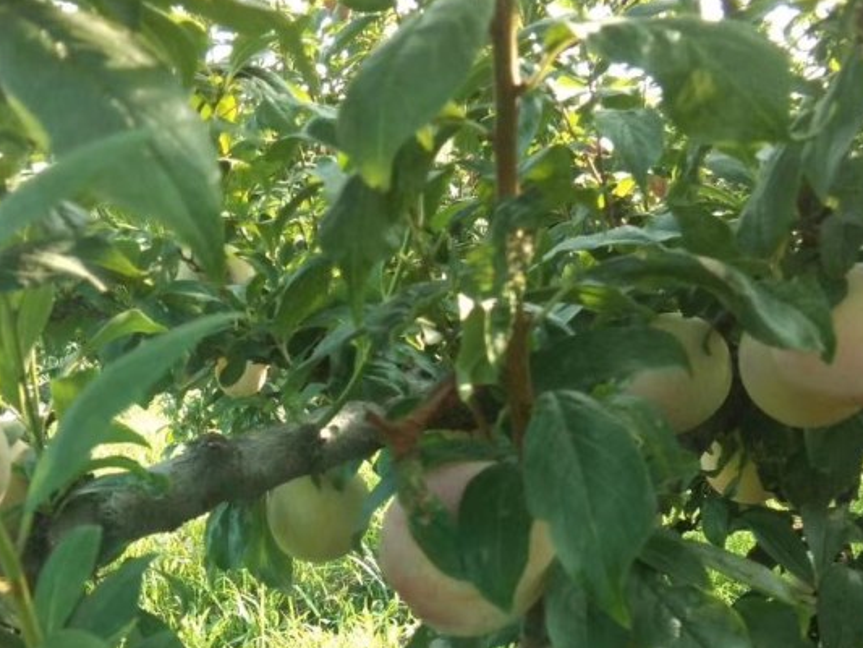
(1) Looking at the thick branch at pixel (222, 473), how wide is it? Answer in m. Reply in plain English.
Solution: The breadth of the thick branch at pixel (222, 473) is about 0.024 m.
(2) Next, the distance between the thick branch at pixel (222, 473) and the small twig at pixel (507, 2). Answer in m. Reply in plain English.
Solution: distance from the thick branch at pixel (222, 473) to the small twig at pixel (507, 2) is roughly 0.227 m
